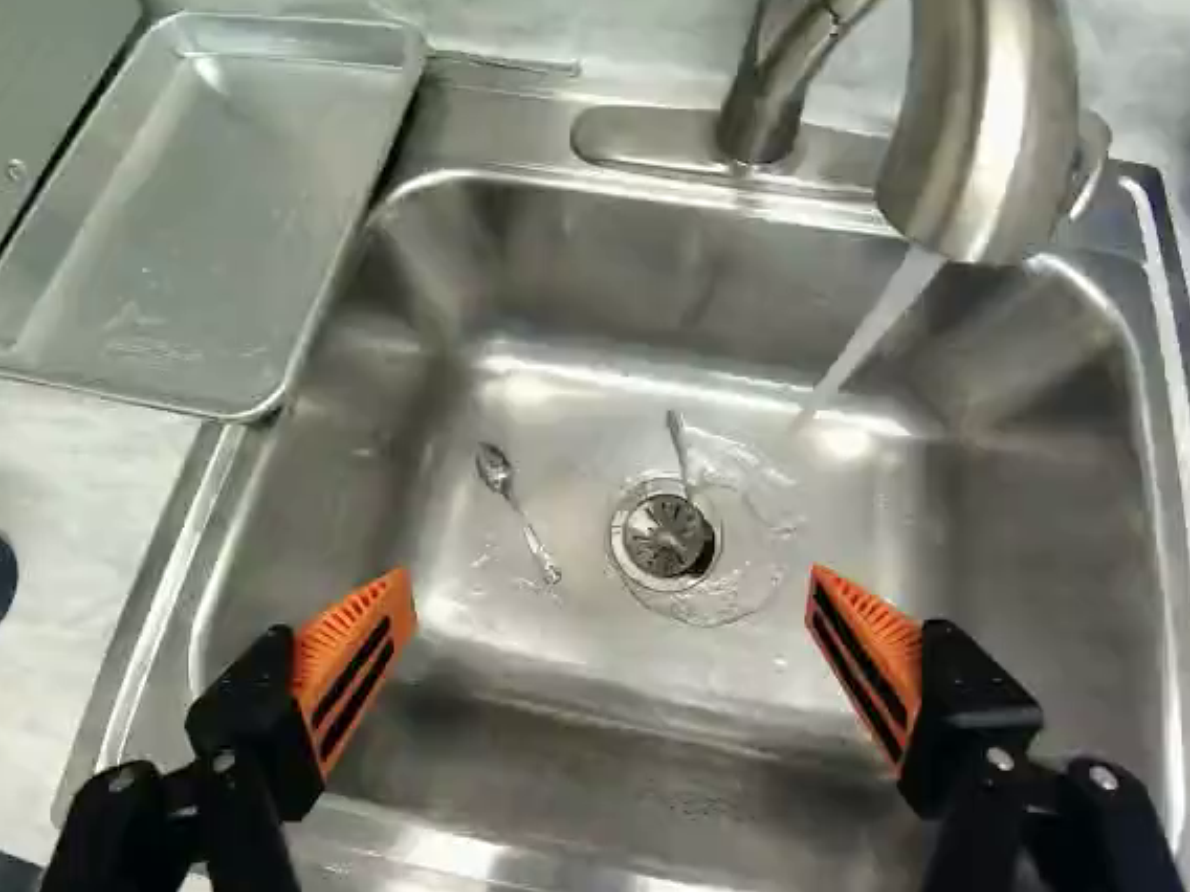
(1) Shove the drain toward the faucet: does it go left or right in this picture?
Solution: right
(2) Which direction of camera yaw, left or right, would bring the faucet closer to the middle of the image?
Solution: right
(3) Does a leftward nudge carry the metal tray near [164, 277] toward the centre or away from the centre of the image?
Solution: away from the centre
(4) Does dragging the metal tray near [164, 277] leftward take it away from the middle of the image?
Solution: yes
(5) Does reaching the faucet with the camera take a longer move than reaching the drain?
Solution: no
